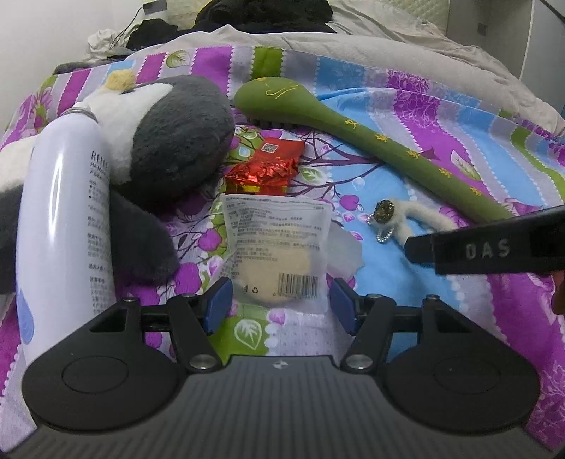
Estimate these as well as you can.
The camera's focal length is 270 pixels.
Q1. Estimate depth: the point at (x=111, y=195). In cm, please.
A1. 14.9

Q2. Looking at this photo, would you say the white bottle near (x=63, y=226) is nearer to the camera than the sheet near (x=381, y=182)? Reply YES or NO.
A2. YES.

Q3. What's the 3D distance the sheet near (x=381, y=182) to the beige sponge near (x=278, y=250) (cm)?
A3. 13.9

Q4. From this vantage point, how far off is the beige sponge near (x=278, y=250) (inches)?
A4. 6.5

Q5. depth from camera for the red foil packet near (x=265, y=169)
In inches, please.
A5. 9.1

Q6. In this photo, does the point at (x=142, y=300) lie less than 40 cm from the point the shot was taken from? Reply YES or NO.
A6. YES.

